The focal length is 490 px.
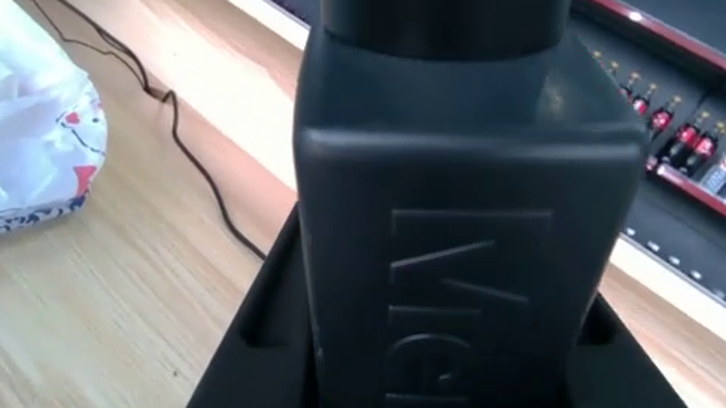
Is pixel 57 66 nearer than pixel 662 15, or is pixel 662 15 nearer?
pixel 57 66

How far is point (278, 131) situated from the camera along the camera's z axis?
2.040ft

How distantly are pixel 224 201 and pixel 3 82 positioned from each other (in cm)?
19.8

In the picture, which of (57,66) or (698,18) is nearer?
(57,66)

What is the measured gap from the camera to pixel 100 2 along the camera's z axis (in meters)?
0.745

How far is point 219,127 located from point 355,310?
2.065ft

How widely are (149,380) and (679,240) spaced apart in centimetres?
213.9

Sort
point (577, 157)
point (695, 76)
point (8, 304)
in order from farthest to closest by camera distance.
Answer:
1. point (695, 76)
2. point (8, 304)
3. point (577, 157)

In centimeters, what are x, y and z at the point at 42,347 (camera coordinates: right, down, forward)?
(-15.4, 7.0, 24.0)

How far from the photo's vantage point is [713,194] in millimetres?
1813

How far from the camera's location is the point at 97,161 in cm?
34.2

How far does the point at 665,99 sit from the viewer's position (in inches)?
75.74

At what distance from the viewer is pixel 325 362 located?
70 millimetres

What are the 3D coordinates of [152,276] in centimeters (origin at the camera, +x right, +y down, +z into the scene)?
(-13.9, 4.8, 33.0)

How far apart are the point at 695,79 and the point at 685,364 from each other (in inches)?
73.77

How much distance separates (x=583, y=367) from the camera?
75 mm

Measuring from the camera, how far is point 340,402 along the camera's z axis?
0.245 feet

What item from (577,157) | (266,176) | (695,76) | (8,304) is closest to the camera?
(577,157)

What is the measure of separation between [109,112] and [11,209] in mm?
275

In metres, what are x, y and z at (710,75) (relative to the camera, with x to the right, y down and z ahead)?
(1.342, -0.497, 1.864)

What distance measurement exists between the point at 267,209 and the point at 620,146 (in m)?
0.489

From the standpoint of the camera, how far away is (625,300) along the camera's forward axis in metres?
0.457

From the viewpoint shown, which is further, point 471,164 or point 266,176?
point 266,176
